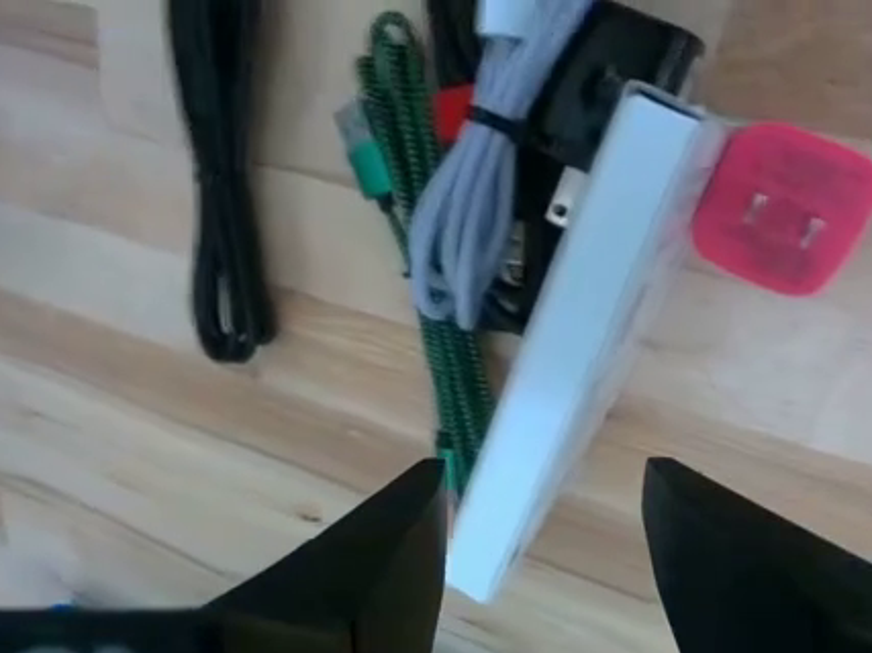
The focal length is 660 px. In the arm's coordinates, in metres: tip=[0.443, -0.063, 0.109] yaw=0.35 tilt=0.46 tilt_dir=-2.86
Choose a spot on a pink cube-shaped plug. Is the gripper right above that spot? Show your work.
Pink cube-shaped plug: pixel (787, 182)
Spot straight below the gripper: (683, 332)
Error right in the image ≈ 0.027 m
Error up in the image ≈ 0.047 m
Image right, in the arm's axes = (cos(yaw), sin(yaw)) = (cos(0.35), sin(0.35)) = (0.939, 0.343)
Image up, in the arm's axes = (-sin(yaw), cos(yaw)) = (-0.343, 0.939)
Move = error right × image right + error up × image up = 0.027 × (0.939, 0.343) + 0.047 × (-0.343, 0.939) = (0.009, 0.053) m
Goal = tip + move = (0.443, -0.063) + (0.009, 0.053) = (0.452, -0.010) m
Distance to move = √(0.009² + 0.053²) = 0.054 m
Lined up (within 0.02 m)? 0.054 ≥ 0.02, so no
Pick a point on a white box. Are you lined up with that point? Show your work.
White box: pixel (570, 335)
Spot straight below the gripper: (683, 332)
Error right in the image ≈ -0.006 m
Error up in the image ≈ 0.019 m
Image right, in the arm's axes = (cos(yaw), sin(yaw)) = (cos(0.35), sin(0.35)) = (0.939, 0.343)
Image up, in the arm's axes = (-sin(yaw), cos(yaw)) = (-0.343, 0.939)
Move = error right × image right + error up × image up = -0.006 × (0.939, 0.343) + 0.019 × (-0.343, 0.939) = (-0.012, 0.016) m
Goal = tip + move = (0.443, -0.063) + (-0.012, 0.016) = (0.431, -0.047) m
Distance to move = √((-0.012)² + 0.016²) = 0.02000 m
Lined up (within 0.02 m)? 0.02000 ≥ 0.02, so no
